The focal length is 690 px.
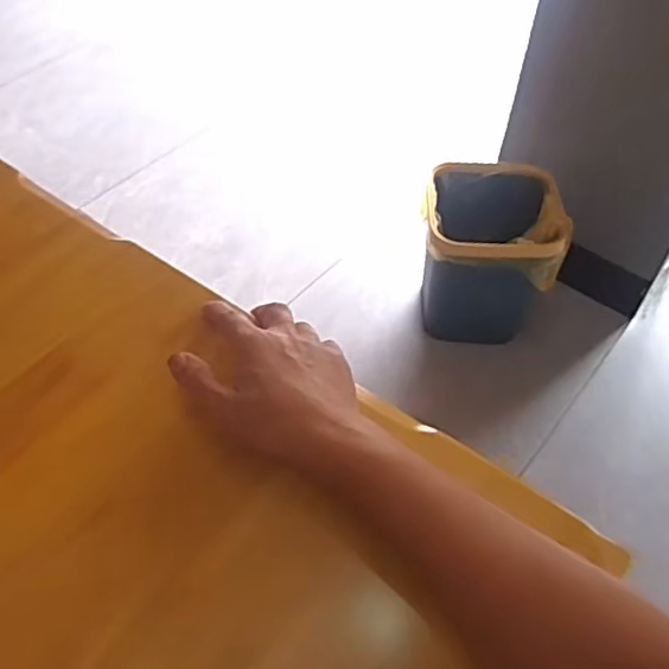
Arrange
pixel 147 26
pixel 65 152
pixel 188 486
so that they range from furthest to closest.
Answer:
pixel 147 26
pixel 65 152
pixel 188 486

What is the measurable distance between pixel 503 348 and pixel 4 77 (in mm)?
1587

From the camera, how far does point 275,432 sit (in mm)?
389

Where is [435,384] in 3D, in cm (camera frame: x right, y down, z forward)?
(21.3, 10.6, 144.2)

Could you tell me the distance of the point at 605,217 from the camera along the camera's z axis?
4.426 feet

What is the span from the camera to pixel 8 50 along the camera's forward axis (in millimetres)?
2008

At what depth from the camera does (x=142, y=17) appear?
2.079m

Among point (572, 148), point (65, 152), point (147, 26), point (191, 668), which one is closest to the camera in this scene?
point (191, 668)

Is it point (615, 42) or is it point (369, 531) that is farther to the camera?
point (615, 42)

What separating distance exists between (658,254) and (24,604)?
4.142ft

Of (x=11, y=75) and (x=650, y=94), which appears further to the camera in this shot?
(x=11, y=75)

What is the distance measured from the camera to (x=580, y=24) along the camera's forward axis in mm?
1171

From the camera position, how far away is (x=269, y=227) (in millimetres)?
1633

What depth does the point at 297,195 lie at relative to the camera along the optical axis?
1686 millimetres

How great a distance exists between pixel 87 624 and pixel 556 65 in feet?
3.937

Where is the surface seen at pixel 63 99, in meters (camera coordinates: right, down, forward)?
(-0.746, -0.648, 1.893)

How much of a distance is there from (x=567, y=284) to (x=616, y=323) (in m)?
0.133

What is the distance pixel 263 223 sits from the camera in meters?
1.638

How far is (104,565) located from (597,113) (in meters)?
1.180

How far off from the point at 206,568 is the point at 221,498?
0.134 ft

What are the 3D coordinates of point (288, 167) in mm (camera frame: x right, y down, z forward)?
(-115, -421, 1737)

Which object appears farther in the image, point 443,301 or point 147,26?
point 147,26

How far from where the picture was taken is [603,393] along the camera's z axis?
1.346 metres
